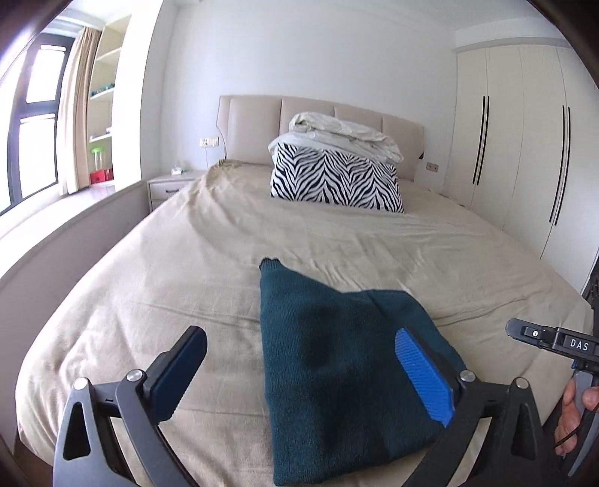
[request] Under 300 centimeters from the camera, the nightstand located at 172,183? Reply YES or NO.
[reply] YES.
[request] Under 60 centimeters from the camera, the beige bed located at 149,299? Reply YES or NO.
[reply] YES.
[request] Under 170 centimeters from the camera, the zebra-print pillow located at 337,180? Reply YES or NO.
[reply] YES.
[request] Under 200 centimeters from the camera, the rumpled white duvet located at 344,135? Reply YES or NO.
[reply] YES.
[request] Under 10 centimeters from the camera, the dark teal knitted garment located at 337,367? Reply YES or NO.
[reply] NO.
